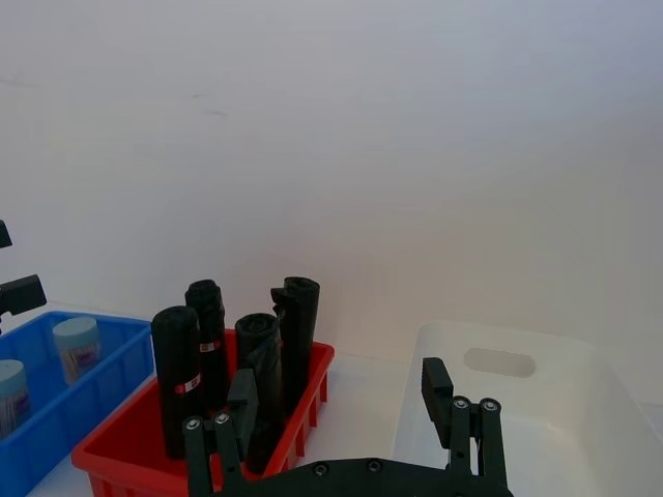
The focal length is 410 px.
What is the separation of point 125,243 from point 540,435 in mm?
664

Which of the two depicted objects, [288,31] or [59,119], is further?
[59,119]

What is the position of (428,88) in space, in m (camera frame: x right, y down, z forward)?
(0.115, -0.189, 0.478)

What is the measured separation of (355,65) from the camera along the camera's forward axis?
49.5cm

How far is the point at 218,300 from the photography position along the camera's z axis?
463 mm

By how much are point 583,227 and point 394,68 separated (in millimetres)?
290

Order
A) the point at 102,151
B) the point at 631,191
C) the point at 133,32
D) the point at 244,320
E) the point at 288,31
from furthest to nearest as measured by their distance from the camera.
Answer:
the point at 102,151, the point at 133,32, the point at 288,31, the point at 631,191, the point at 244,320

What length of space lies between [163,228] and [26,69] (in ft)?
1.048

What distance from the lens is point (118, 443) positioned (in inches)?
15.30

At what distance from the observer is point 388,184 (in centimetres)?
52.8

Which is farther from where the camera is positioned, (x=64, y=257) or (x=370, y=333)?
(x=64, y=257)

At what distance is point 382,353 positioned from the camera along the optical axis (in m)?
0.613

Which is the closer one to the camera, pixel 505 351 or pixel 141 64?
pixel 505 351

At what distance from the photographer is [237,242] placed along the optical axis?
24.65 inches

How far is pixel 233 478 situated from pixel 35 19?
0.749 m

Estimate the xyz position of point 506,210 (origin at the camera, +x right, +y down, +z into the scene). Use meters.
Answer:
(0.213, -0.047, 0.494)

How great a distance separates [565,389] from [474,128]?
313 millimetres

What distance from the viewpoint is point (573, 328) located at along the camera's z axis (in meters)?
0.512

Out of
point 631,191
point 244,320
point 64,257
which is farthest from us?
point 64,257

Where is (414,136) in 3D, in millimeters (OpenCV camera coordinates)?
(104, -139, 499)

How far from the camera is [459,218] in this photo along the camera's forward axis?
51.4 centimetres

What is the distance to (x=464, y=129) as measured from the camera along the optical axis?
480 millimetres

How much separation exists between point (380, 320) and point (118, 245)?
18.11 inches
